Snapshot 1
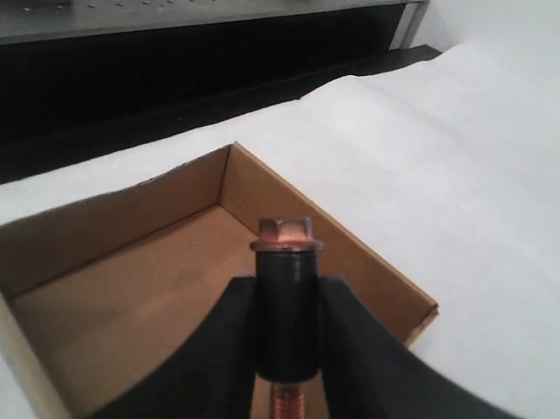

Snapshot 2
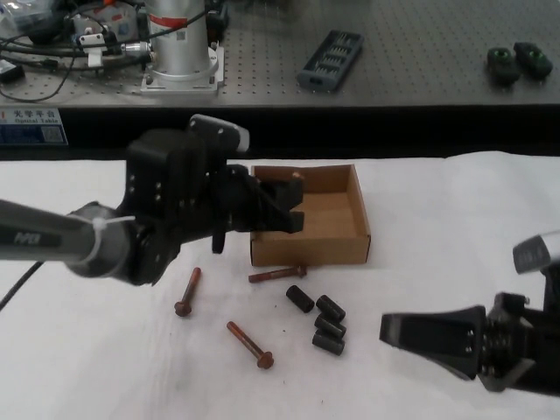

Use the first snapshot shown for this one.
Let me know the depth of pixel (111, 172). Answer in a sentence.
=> I'd estimate 29.0 cm.
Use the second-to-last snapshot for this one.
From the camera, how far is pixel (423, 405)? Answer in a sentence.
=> Its depth is about 6.1 cm.
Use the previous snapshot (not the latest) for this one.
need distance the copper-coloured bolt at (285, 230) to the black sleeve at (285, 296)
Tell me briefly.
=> Just about 1.6 cm.
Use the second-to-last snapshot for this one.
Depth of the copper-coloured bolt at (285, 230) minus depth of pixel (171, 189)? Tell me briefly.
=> Estimated -13.0 cm.
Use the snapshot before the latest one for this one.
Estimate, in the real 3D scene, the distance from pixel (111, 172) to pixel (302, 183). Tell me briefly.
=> 13.5 cm or so.
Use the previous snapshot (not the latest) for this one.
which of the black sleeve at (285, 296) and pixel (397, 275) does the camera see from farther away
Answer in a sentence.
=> Pixel (397, 275) is farther.
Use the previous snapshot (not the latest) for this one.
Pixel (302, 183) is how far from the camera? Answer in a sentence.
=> I'd say 32.8 cm.
